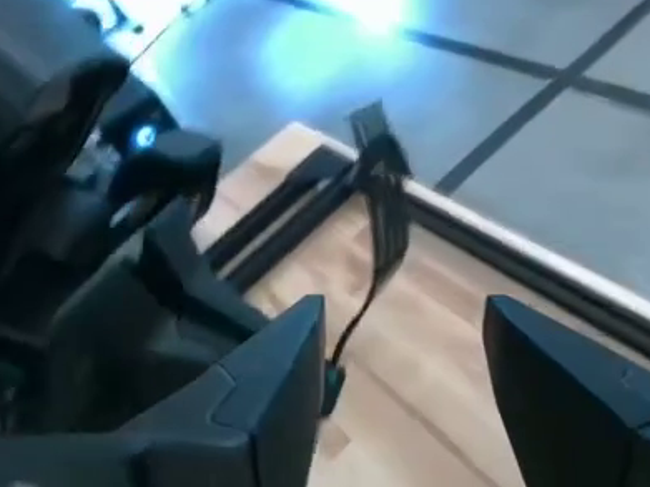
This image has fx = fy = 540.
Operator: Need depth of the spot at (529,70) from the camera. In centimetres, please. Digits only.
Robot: 193.5
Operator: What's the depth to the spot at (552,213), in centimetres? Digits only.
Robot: 150.3
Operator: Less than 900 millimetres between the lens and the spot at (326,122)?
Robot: no
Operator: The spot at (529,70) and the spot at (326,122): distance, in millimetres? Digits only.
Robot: 809
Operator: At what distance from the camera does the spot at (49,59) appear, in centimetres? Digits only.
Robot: 12.4
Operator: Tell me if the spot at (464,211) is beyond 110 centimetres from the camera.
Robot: no
